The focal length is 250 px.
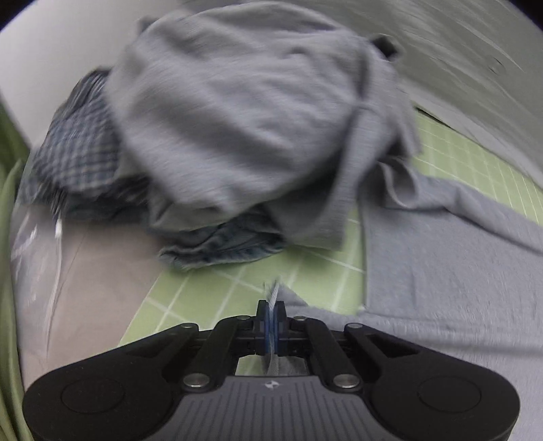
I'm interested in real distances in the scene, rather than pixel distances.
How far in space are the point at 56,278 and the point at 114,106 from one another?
0.584ft

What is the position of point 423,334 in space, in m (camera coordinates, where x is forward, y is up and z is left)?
(0.155, -0.067, -0.113)

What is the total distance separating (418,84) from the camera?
0.307 m

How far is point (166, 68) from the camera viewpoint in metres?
0.111

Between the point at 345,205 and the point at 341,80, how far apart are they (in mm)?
90

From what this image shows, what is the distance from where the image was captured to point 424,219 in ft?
0.712

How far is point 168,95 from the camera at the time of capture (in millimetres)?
111

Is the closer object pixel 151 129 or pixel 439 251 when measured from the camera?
pixel 151 129

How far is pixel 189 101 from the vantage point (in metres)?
0.113

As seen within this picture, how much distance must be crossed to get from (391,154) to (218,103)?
0.518 ft

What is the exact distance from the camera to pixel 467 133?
0.308 m

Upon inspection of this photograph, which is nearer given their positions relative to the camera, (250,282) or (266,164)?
(266,164)

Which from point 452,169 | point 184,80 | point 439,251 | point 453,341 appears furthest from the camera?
point 452,169

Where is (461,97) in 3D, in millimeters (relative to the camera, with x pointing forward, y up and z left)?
(278, 247, -317)

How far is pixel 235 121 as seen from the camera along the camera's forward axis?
0.120m

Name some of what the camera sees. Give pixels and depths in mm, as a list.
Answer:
- green grid mat (210, 292): 185 mm

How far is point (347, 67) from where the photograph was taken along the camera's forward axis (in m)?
0.142

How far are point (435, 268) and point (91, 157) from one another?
31.7 cm
